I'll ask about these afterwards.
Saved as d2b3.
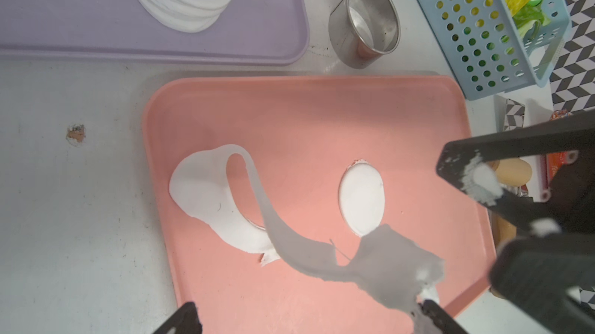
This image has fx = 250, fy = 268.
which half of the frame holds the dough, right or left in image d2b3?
left
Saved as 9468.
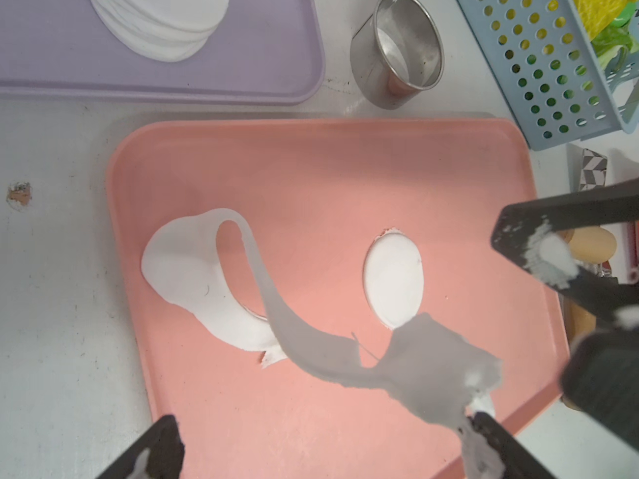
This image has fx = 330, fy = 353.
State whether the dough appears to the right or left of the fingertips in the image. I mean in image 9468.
left
